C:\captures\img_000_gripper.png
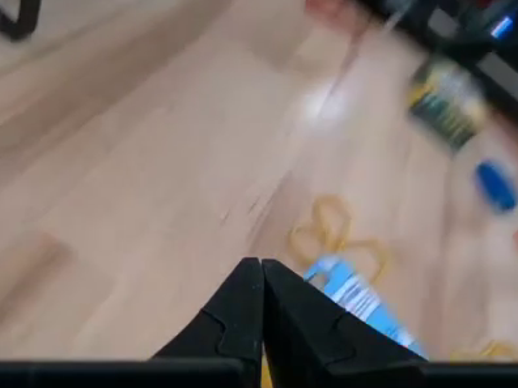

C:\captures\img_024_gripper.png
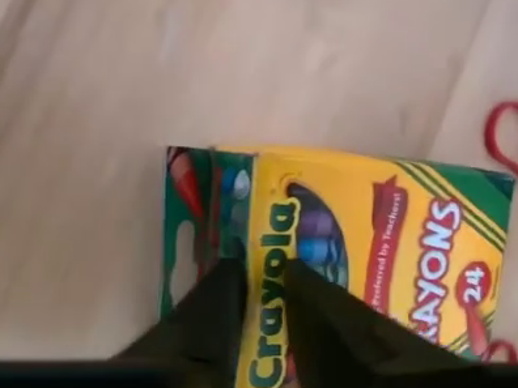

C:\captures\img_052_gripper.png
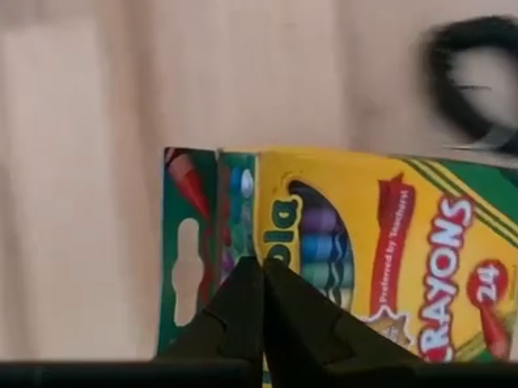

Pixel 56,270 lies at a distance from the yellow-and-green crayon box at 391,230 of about 134 mm.
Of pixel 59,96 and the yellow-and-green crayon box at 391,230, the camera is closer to the yellow-and-green crayon box at 391,230.
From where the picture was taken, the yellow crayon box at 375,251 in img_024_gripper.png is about 108 mm away.
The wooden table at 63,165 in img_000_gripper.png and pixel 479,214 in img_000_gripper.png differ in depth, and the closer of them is the wooden table at 63,165 in img_000_gripper.png.
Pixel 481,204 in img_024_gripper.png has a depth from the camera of 125 mm.
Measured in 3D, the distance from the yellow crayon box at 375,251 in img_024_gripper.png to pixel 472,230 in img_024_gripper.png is 35 mm.
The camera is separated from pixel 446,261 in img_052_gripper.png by 123 mm.
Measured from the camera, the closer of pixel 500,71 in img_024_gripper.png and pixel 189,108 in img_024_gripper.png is pixel 189,108 in img_024_gripper.png.
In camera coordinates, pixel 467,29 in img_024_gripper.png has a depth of 152 mm.
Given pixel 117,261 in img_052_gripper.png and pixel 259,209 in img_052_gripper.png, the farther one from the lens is pixel 117,261 in img_052_gripper.png.
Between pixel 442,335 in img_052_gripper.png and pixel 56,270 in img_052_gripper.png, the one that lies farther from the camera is pixel 56,270 in img_052_gripper.png.
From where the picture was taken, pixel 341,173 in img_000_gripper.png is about 325 mm away.
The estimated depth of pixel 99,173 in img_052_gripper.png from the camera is 168 mm.
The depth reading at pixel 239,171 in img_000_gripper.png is 267 mm.
